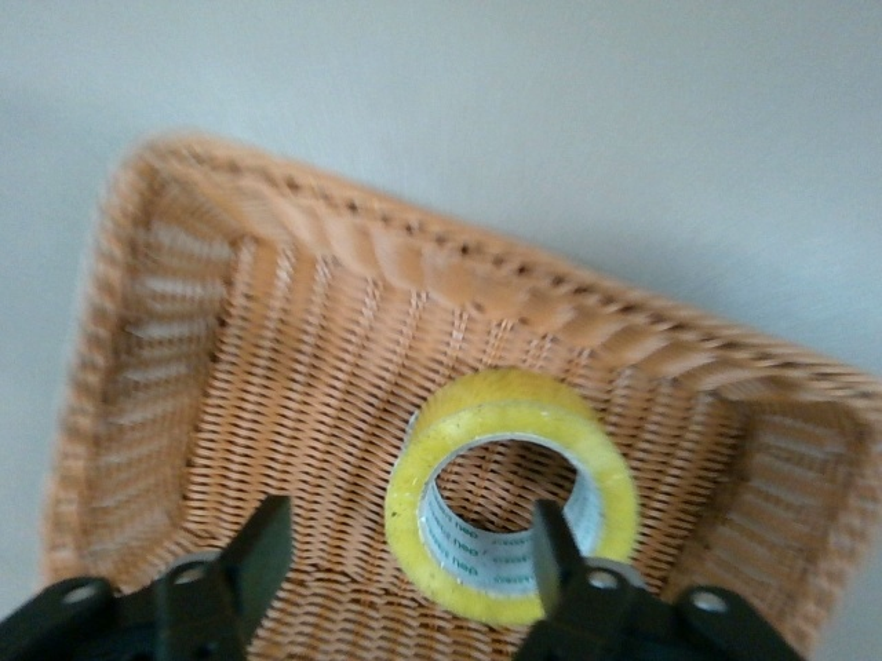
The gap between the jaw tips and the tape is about 0.107 meters.
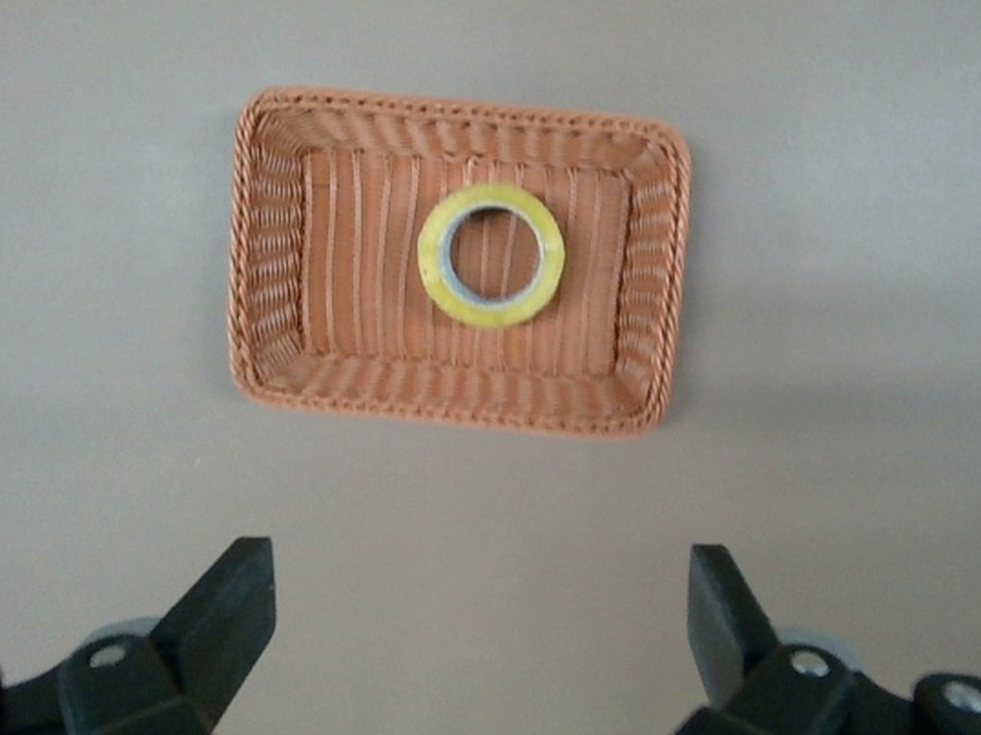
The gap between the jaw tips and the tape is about 0.397 meters.
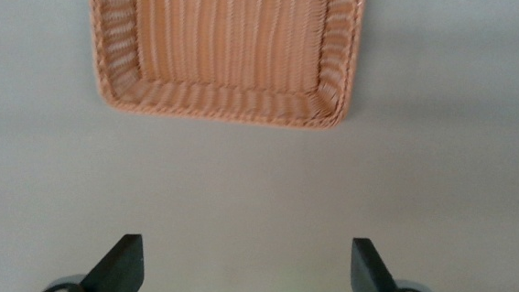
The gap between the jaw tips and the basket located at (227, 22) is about 0.402 meters.
